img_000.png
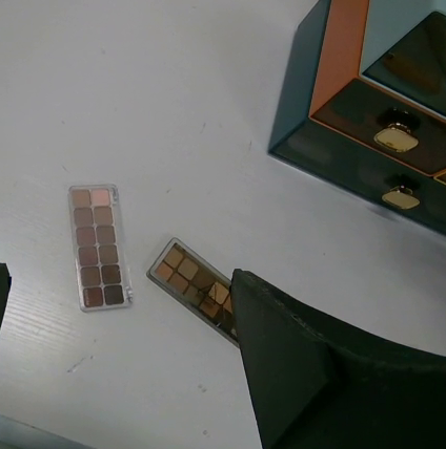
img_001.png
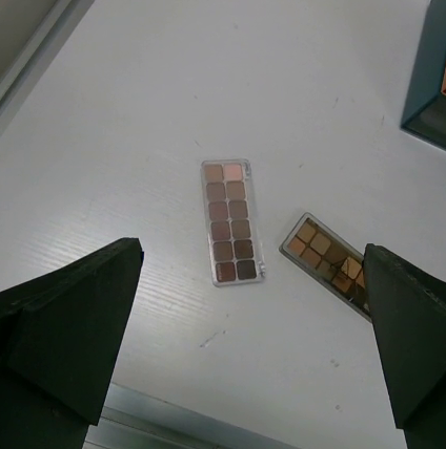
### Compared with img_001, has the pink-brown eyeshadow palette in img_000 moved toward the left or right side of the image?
left

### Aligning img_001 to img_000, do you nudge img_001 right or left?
left

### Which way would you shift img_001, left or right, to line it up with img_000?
left

